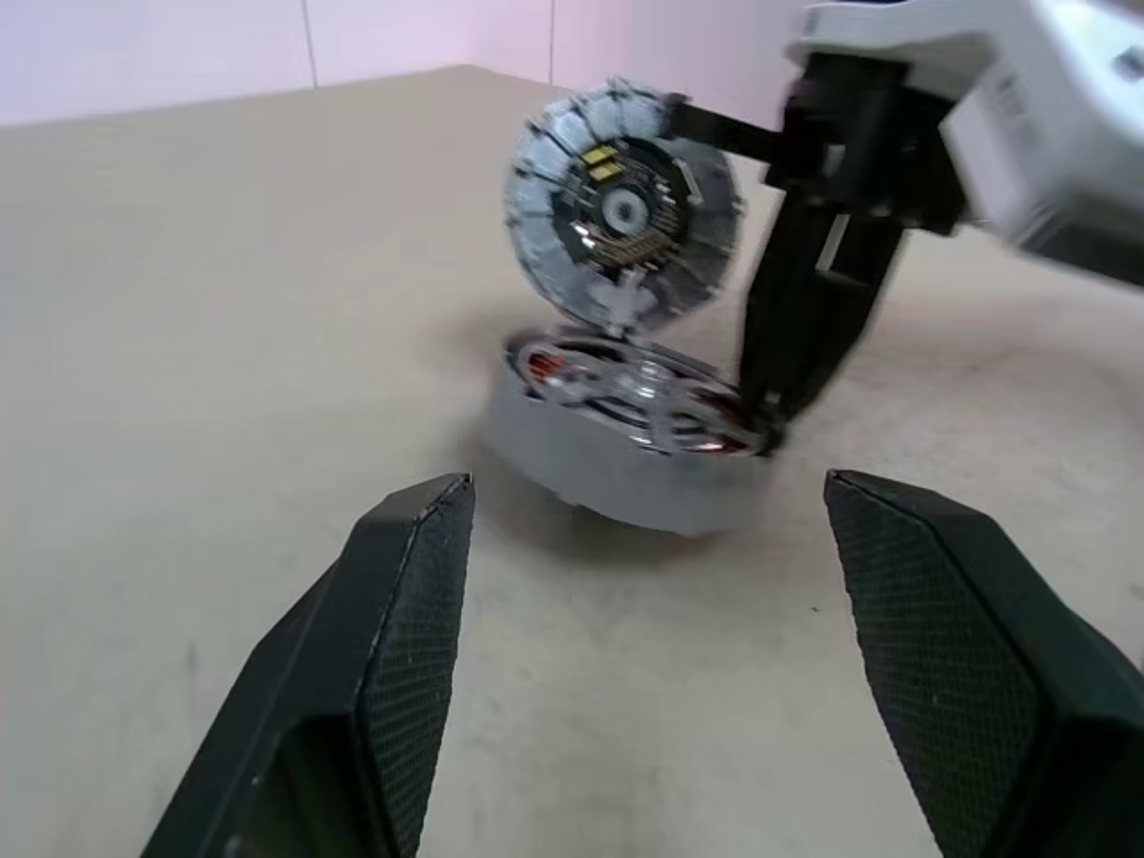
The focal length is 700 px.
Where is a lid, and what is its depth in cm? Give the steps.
Pixel: (621, 213)
Edge pixels: (579, 95), (666, 320)
Apparent span = sqrt((666 - 579)^2 + (320 - 95)^2) = 241 px
Actual span ≈ 7.7 cm
Distance = focal length * actual span / apparent span = 700 * 7.7 / 241 = 22.4 cm
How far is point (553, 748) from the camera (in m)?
0.161
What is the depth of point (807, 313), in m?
0.201
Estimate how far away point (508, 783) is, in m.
0.154
